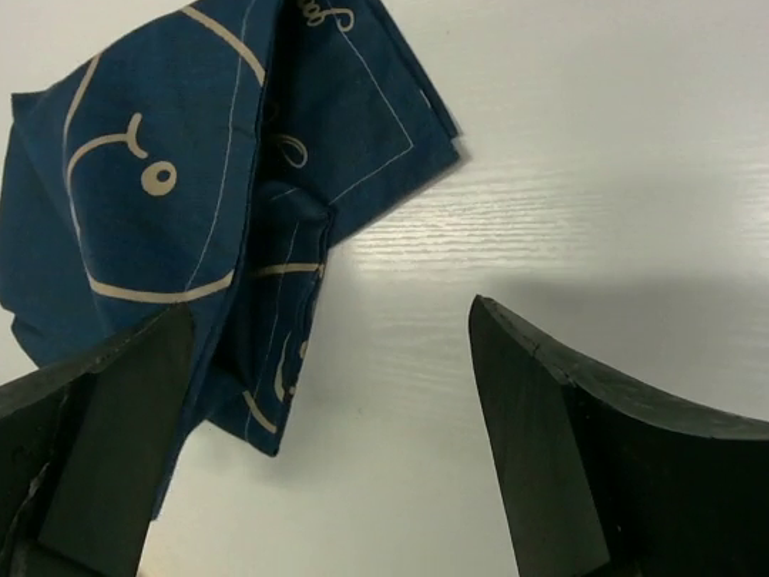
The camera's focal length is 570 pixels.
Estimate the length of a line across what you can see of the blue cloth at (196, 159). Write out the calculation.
Physical span ≈ 19.1 cm
Edge pixels: (129, 35), (302, 356)
Apparent span = √((302 - 129)² + (356 - 35)²) = 365 px
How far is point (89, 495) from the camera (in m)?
0.090
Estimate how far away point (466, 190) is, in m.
0.248
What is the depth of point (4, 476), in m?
0.069
